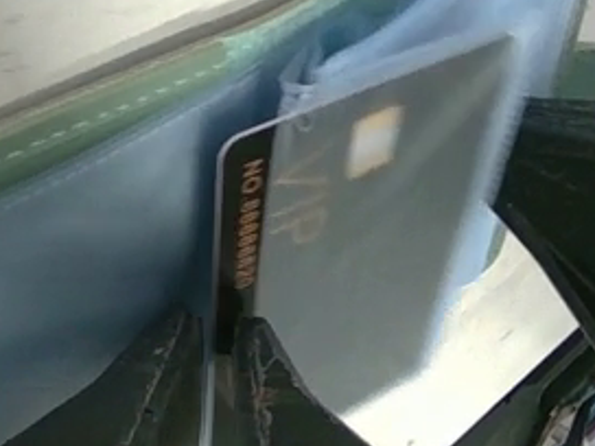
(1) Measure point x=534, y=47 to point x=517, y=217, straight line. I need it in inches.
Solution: 1.3 inches.
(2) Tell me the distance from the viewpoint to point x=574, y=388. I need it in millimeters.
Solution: 447 millimeters.
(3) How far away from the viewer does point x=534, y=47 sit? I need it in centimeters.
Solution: 18.4 centimeters.
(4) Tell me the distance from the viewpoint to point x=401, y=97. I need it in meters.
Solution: 0.150 meters.
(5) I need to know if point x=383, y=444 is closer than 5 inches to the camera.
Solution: No.
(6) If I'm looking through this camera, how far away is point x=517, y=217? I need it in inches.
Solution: 7.5 inches.
